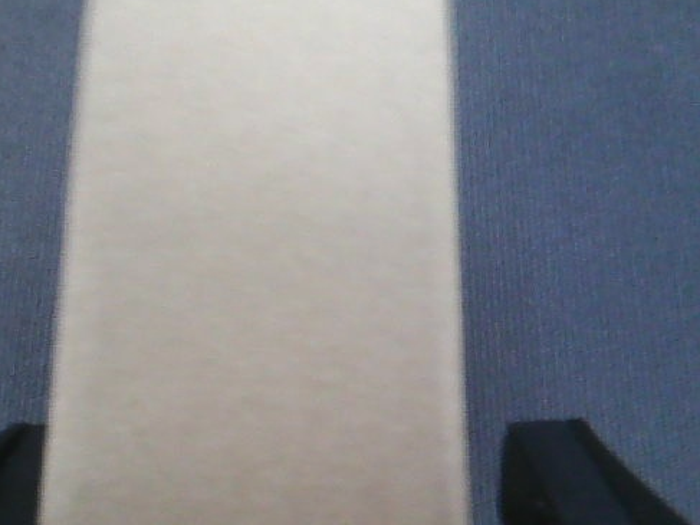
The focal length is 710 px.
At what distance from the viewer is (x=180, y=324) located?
0.082 m

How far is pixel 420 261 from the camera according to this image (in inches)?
3.44

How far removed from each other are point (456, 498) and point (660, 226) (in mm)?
212

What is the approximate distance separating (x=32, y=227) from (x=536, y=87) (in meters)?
0.193

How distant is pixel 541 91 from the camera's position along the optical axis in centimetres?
27.6

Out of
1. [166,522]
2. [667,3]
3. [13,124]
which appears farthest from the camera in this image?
[667,3]

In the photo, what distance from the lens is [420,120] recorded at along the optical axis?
0.301 ft

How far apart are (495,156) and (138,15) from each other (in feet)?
0.642

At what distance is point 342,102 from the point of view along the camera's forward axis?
9.1 centimetres

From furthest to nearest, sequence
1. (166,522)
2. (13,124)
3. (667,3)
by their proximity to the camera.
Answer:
(667,3), (13,124), (166,522)

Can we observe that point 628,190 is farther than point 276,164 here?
Yes

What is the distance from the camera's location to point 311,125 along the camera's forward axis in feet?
0.293

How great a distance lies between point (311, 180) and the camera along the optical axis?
8.8cm

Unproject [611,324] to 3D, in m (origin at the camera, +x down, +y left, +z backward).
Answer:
(0.021, -0.090, -0.255)

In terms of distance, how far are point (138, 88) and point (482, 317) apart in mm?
185

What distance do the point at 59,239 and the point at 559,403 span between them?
180 mm

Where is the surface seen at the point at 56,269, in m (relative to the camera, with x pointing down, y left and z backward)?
(0.003, 0.101, -0.239)

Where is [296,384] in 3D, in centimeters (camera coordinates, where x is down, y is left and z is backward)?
(1.4, 0.6, -8.2)

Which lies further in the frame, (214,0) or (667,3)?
(667,3)

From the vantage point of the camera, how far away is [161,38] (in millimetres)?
90

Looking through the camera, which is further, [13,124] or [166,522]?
[13,124]

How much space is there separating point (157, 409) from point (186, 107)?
3.7 cm

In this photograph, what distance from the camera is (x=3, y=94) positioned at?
25.7 centimetres
